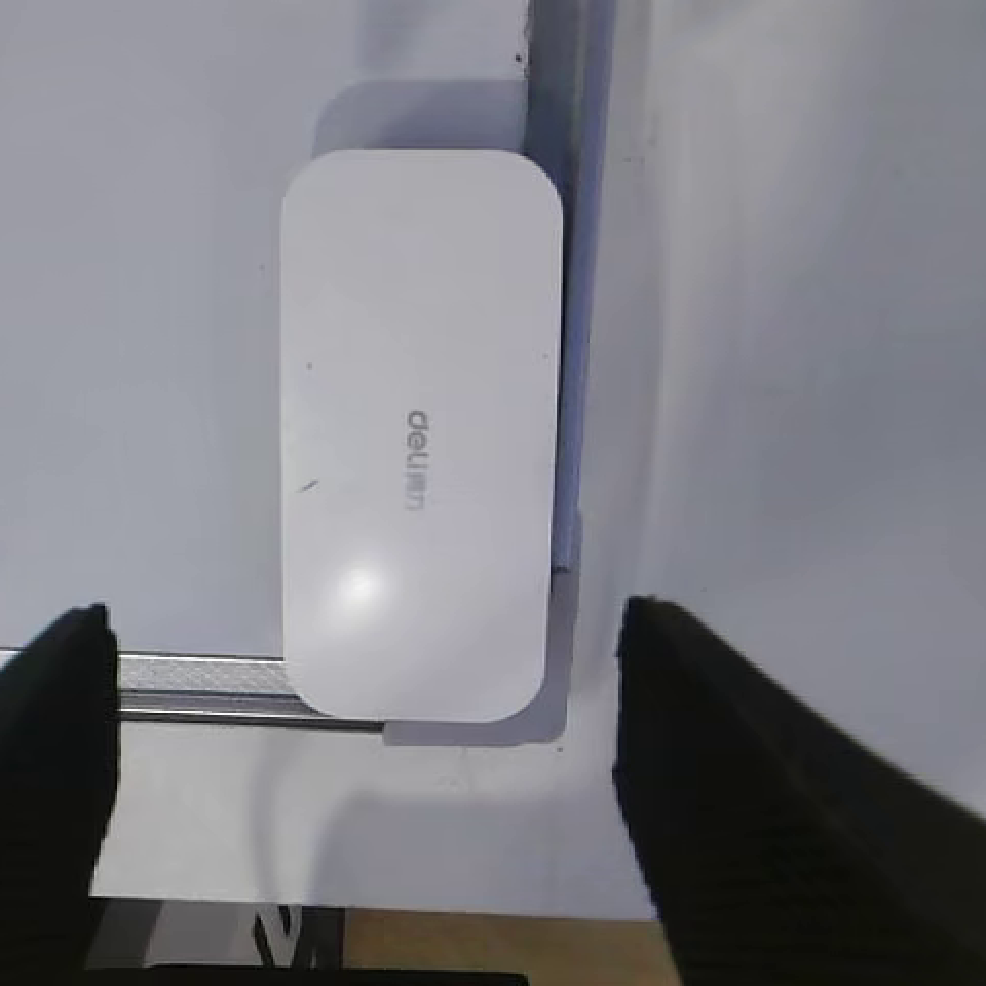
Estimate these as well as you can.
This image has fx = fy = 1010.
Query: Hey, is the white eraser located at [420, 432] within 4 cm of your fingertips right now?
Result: nope
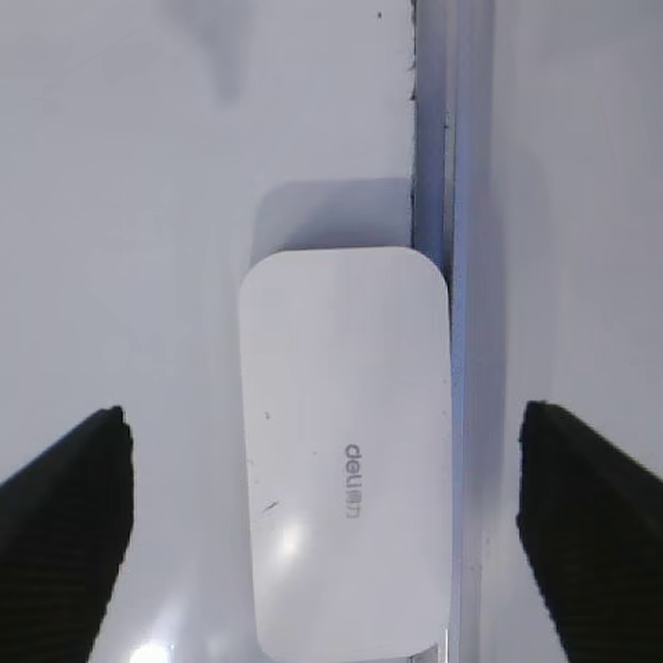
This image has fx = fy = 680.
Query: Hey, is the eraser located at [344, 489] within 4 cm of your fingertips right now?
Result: nope
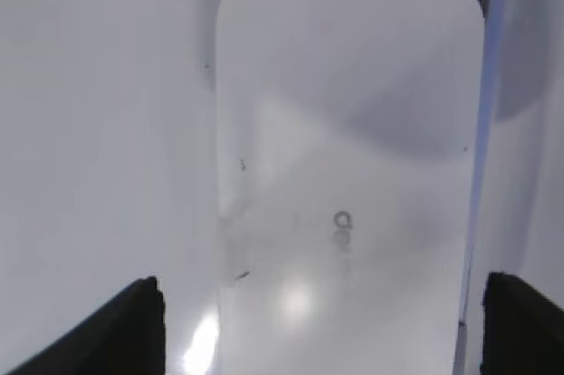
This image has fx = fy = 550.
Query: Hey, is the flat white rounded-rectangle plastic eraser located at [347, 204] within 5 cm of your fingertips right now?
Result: yep
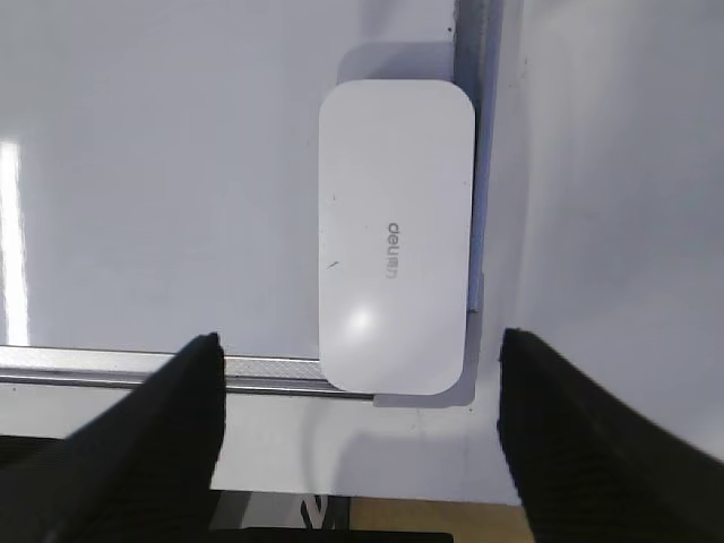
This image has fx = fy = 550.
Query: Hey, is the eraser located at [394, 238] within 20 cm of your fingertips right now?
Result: yep
